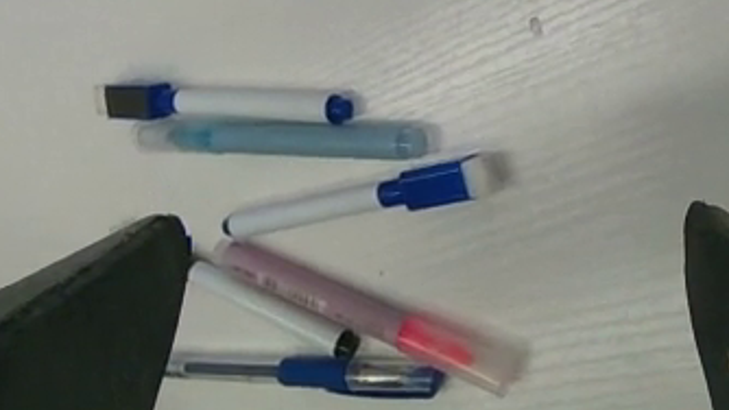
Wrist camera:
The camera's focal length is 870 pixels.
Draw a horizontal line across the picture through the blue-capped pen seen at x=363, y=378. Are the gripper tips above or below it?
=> Above
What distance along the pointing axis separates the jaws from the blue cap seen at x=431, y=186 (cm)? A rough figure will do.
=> 7 centimetres
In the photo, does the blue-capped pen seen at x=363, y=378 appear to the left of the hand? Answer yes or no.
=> Yes
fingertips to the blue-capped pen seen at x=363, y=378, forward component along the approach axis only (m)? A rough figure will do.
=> 0.04 metres
